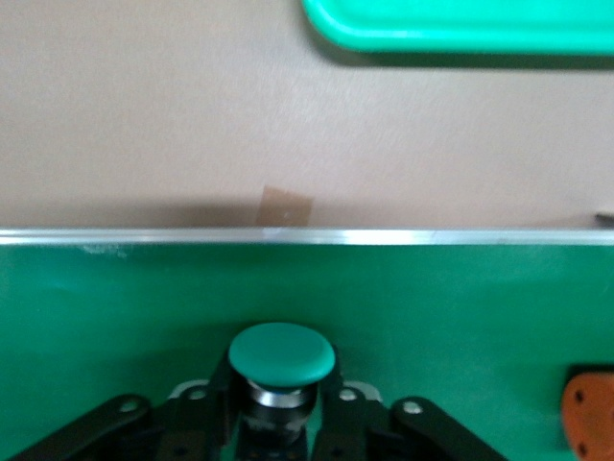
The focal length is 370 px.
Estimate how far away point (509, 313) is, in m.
0.162
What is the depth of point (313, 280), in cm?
15.4
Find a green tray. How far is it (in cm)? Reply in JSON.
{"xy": [439, 26], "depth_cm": 18.7}
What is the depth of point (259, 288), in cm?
15.3
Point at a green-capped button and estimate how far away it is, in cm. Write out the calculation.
Location: (273, 354)
Endpoints: (229, 355), (334, 355)
Size in pixels = 334 - 229 = 105 px
Actual size ~ 3.8 cm
Depth = focal length * actual size / size in pixels = 370 * 3.8 / 105 = 13.4 cm
